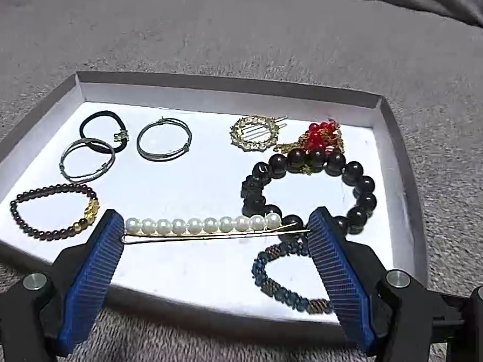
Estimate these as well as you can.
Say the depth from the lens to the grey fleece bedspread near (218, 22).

Approximately 46.5 cm

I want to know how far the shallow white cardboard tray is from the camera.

Approximately 20.5 cm

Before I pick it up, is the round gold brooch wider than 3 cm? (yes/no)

Yes

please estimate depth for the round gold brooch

Approximately 27.4 cm

